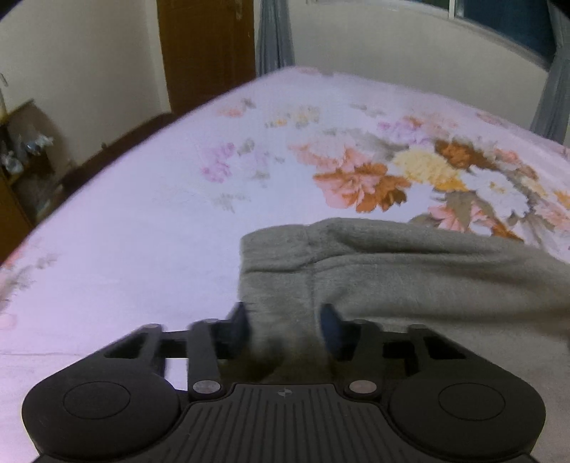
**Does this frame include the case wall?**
no

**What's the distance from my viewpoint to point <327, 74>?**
751 mm

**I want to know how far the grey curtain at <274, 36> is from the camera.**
1201 mm

